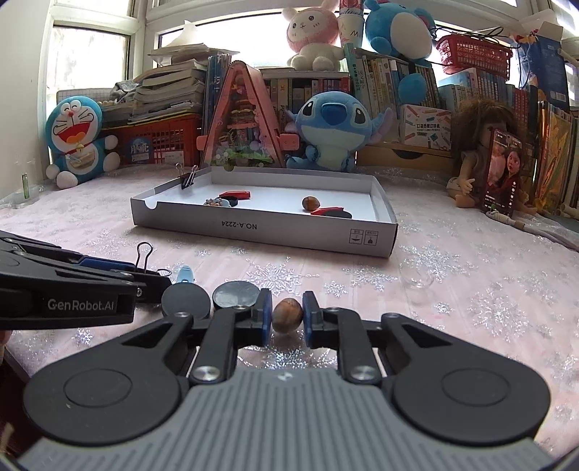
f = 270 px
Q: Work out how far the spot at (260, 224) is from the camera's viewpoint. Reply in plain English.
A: It's about 0.26 m away.
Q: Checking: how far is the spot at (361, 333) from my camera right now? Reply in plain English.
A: The spot at (361, 333) sits about 0.08 m away.
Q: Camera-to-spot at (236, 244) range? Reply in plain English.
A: The spot at (236, 244) sits about 0.26 m away.
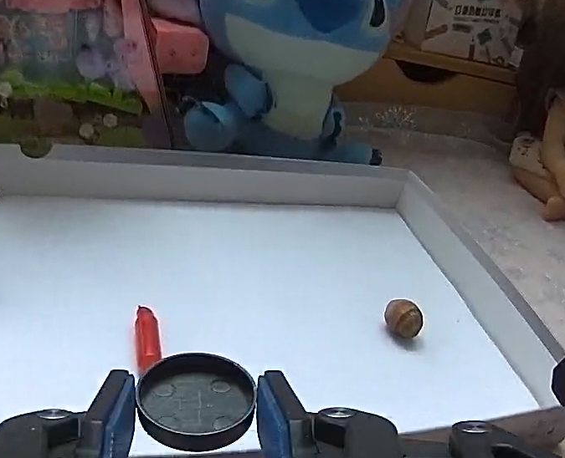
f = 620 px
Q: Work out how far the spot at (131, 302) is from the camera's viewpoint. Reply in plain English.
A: It's about 0.31 m away.
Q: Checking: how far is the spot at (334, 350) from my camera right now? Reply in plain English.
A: The spot at (334, 350) sits about 0.31 m away.
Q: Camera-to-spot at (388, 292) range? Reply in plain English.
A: The spot at (388, 292) sits about 0.37 m away.
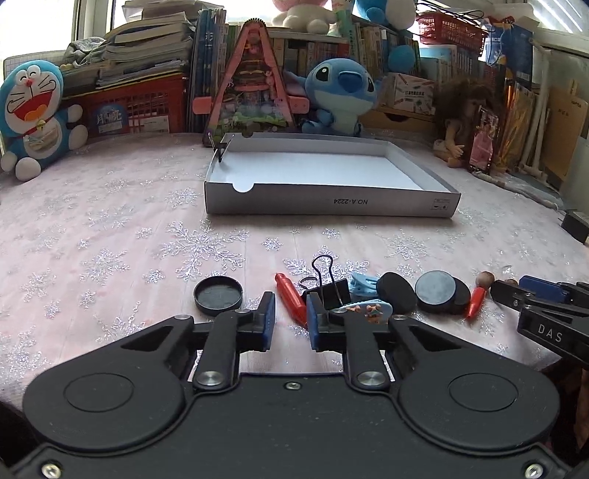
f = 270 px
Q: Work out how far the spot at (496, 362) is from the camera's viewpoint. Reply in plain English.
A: It's about 0.05 m away.
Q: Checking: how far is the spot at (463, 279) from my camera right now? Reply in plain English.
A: The spot at (463, 279) sits about 0.22 m away.
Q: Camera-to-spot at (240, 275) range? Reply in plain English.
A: The spot at (240, 275) sits about 0.20 m away.
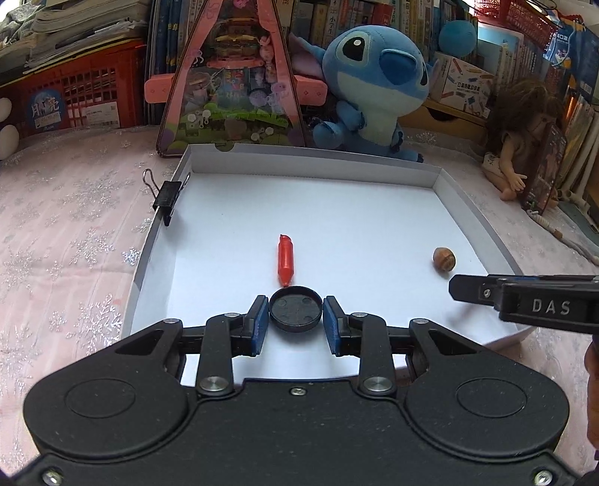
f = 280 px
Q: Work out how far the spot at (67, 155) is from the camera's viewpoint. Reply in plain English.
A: It's about 0.27 m away.
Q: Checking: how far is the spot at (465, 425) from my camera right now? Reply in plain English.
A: The spot at (465, 425) sits about 0.04 m away.
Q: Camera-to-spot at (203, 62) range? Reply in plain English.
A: The spot at (203, 62) sits about 0.25 m away.
